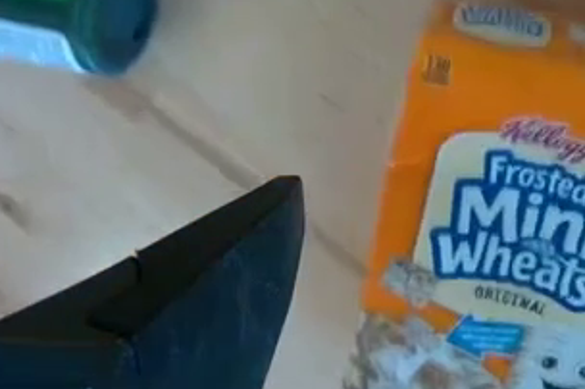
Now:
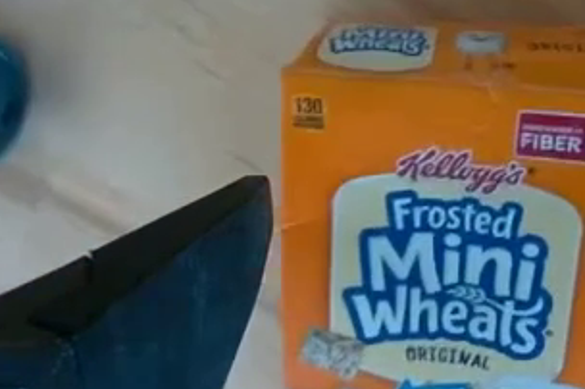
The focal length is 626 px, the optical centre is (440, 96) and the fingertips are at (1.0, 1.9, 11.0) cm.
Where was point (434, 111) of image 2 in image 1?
[543, 86]
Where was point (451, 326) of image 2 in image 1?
[519, 273]
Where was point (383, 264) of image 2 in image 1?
[471, 211]
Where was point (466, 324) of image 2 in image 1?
[533, 273]
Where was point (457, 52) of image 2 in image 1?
[569, 39]
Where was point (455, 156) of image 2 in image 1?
[553, 127]
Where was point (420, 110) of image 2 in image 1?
[532, 83]
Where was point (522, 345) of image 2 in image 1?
[577, 299]
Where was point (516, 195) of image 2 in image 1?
out of view
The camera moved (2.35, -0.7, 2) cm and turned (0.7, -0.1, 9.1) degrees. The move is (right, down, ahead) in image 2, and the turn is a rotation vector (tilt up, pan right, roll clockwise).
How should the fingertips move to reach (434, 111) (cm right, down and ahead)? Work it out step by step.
In image 1: (543, 86)
Lens distortion: small
Without the rotation = (543, 86) rotated by (-0.7, 0.1, -9.1) degrees = (542, 77)
Parallax in x = 542 - 434 = 108 px
Pixels from centre = 542 - 440 = 102 px
Depth = (focal length × move right - pixels from centre × move ahead) / parallax = (626 × 2.35 - 102 × 2) / 108 = (1471.1 - 204) / 108 = 1267.1 / 108 = 11.7 cm
Right of the camera = (x - centre x) × depth / focal length = (434 - 440) × 11.7 / 626 = -0.1 cm
Down from the camera = (y - centre y) × depth / focal length = (111 - 96) × 11.7 / 626 = 0.3 cm
Offset = (right, down, depth) - fingertips = (-0.1, 0.3, 11.7) - (1.0, 1.9, 11.0) = (-1.1, -1.6, 0.7) cm
Would the fingertips close on that exact spot? maybe
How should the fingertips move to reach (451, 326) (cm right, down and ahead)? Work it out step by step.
In image 1: (519, 273)
Lens distortion: small
Without the rotation = (519, 273) rotated by (-0.7, 0.1, -9.1) degrees = (548, 266)
Parallax in x = 548 - 451 = 97 px
Pixels from centre = 548 - 440 = 108 px
Depth = (focal length × move right - pixels from centre × move ahead) / parallax = (626 × 2.35 - 108 × 2) / 97 = (1471.1 - 216) / 97 = 1255.1 / 97 = 12.9 cm
Right of the camera = (x - centre x) × depth / focal length = (451 - 440) × 12.9 / 626 = 0.2 cm
Down from the camera = (y - centre y) × depth / focal length = (326 - 96) × 12.9 / 626 = 4.7 cm
Offset = (right, down, depth) - fingertips = (0.2, 4.7, 12.9) - (1.0, 1.9, 11.0) = (-0.8, 2.8, 1.9) cm
Would the fingertips close on that exact spot? no
